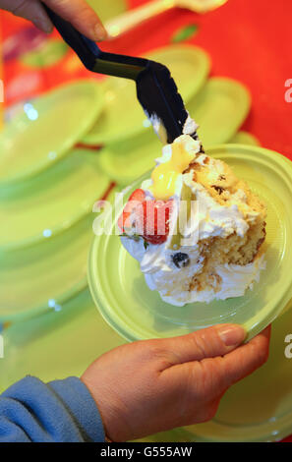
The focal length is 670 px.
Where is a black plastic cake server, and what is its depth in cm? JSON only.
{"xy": [138, 71], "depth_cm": 52.3}
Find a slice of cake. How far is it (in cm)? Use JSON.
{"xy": [196, 227], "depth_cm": 44.8}
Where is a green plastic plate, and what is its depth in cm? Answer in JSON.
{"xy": [128, 99], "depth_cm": 71.5}
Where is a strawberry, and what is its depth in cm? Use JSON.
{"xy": [146, 217], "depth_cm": 44.7}
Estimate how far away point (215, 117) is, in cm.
62.7
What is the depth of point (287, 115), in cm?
56.9
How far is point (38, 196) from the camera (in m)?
0.705
